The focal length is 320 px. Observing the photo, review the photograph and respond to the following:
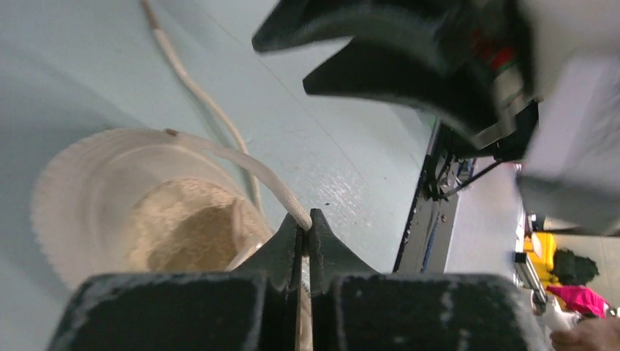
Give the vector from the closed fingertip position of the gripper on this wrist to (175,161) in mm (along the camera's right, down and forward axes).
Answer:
(-65, -25, 5)

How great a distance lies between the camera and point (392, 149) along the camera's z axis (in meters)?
0.403

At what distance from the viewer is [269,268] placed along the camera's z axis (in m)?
0.078

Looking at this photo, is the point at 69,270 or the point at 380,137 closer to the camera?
the point at 69,270

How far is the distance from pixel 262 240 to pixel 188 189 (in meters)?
0.051

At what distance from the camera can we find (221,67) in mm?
234

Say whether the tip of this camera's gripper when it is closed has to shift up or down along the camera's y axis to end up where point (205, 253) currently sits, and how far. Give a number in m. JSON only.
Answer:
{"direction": "down", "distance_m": 0.026}

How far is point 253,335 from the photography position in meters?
0.031

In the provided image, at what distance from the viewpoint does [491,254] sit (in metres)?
0.652

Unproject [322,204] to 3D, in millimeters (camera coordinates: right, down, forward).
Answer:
(9, 27, 301)

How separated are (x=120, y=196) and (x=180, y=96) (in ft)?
0.320

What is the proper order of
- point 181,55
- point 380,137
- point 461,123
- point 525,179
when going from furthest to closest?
point 380,137 → point 181,55 → point 461,123 → point 525,179

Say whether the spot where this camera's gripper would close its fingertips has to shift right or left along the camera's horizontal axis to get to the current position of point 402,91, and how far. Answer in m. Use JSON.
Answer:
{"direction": "right", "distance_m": 0.051}

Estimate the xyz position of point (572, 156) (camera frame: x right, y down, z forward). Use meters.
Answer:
(0.066, -0.005, 0.079)

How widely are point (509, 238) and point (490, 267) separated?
0.591 feet

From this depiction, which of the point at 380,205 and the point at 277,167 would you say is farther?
the point at 380,205

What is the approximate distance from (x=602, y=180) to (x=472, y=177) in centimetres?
54.4

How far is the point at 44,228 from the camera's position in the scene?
0.135 m

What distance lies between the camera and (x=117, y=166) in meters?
0.136

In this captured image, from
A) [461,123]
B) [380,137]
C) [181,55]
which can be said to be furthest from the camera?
[380,137]

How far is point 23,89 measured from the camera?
0.503ft

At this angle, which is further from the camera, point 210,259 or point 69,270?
point 210,259

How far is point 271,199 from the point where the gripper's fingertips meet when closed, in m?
0.112

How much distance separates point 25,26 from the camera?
0.511ft

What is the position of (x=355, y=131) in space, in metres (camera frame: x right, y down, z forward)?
(0.048, -0.049, 0.348)

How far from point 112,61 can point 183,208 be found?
3.91 inches

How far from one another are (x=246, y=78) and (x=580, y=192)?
22.4 cm
